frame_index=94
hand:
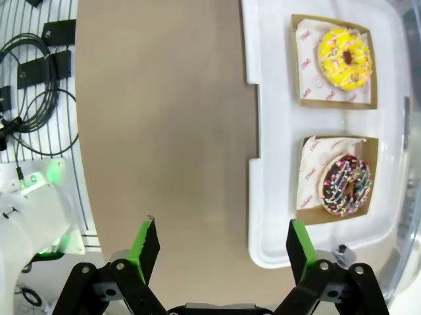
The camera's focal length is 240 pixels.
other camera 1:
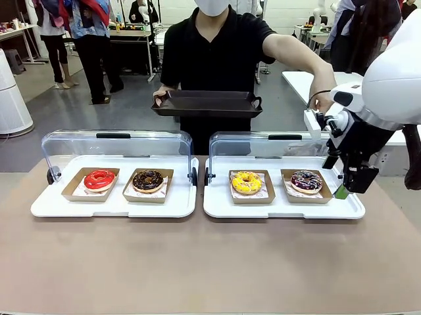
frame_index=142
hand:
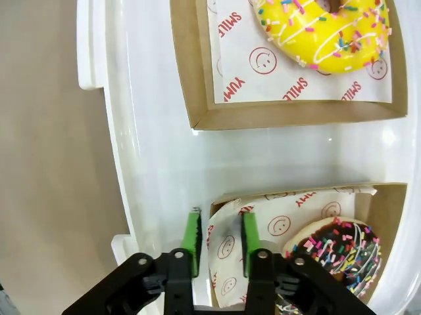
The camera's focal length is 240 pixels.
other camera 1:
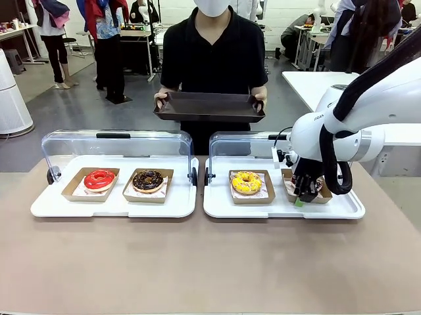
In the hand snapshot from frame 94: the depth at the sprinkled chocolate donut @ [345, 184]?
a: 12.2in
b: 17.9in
a
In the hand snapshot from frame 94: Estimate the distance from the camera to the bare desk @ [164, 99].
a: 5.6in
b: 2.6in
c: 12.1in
c
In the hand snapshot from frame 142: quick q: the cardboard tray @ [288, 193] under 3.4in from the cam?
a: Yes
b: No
b
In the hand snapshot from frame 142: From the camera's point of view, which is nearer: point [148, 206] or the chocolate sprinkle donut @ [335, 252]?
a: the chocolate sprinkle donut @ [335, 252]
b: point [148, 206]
a
